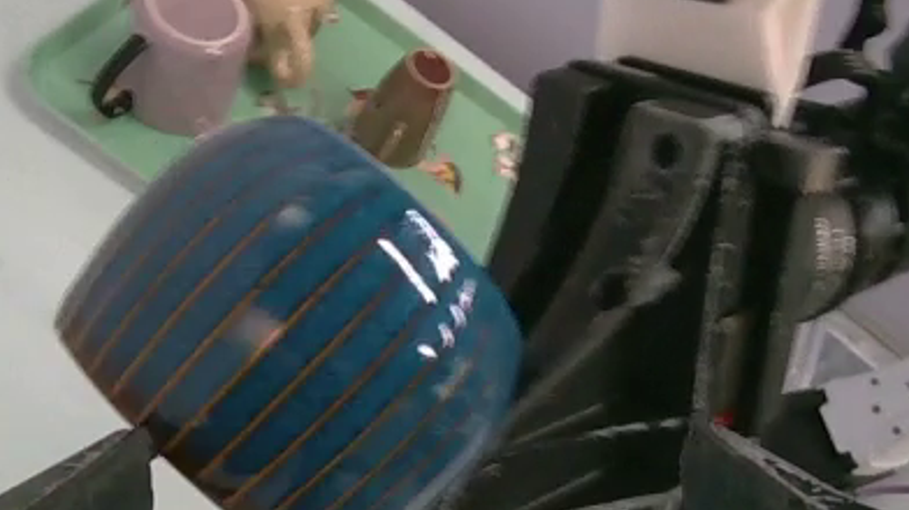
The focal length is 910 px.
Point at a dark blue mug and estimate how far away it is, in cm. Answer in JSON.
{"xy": [311, 351], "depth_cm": 14.0}
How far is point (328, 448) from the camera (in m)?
0.14
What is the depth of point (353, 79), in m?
0.79
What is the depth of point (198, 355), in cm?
14.0
